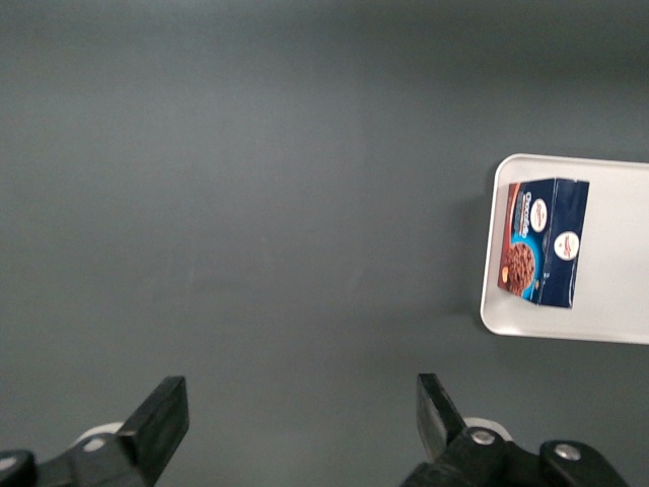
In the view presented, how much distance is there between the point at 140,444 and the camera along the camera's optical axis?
11.4cm

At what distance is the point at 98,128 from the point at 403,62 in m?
0.447

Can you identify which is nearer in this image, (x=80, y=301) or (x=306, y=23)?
(x=306, y=23)

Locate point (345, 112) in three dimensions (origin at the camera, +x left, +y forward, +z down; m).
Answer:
(-0.025, 0.564, -0.197)

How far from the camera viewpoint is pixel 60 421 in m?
0.607

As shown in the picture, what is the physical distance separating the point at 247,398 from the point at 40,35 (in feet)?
1.977

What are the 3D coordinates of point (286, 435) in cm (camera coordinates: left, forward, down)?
(6.4, 61.2, 29.2)

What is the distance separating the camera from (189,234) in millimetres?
580

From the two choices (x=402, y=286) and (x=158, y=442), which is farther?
(x=402, y=286)

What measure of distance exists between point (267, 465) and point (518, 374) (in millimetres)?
417

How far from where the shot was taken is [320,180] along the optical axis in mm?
574

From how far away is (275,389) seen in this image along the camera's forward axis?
604 mm

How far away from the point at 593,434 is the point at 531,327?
0.666 ft

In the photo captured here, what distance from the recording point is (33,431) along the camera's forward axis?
0.608 meters

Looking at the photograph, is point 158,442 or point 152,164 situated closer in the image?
point 158,442

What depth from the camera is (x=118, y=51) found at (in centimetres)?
55.3

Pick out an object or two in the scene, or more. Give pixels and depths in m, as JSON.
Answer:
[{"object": "cookie box", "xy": [547, 257], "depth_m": 0.463}, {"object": "tray", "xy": [618, 305], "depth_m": 0.594}]

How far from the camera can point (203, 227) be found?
0.579 meters
